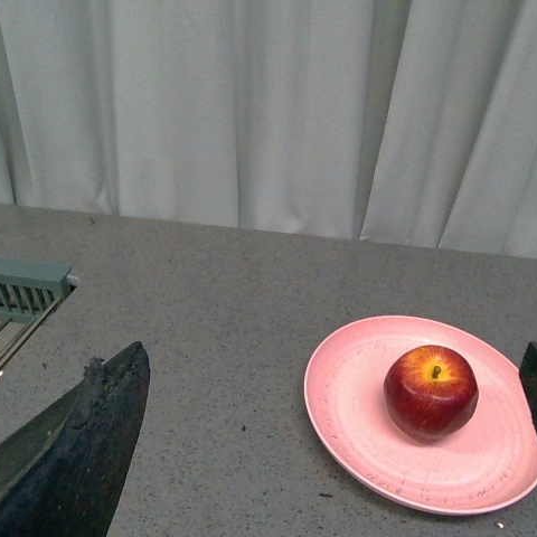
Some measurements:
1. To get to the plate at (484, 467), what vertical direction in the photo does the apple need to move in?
down
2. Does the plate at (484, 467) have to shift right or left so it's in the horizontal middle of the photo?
left
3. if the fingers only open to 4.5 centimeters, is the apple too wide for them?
Yes.
